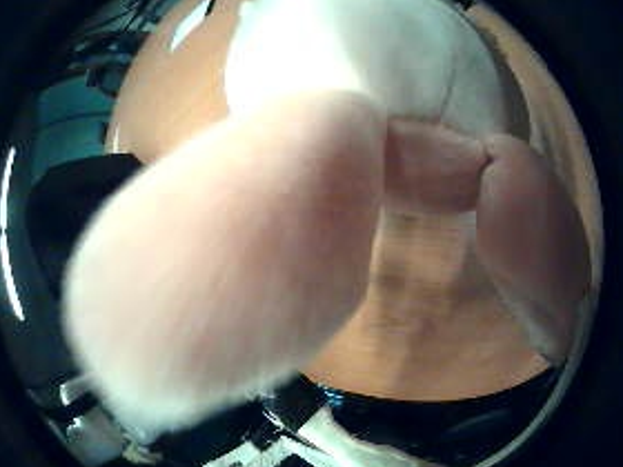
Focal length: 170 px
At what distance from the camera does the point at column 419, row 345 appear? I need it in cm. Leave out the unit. 11.6
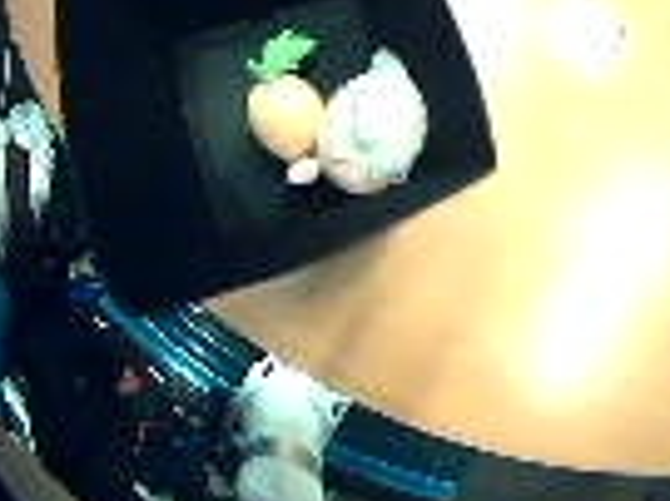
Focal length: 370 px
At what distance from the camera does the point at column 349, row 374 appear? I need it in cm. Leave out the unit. 56.3
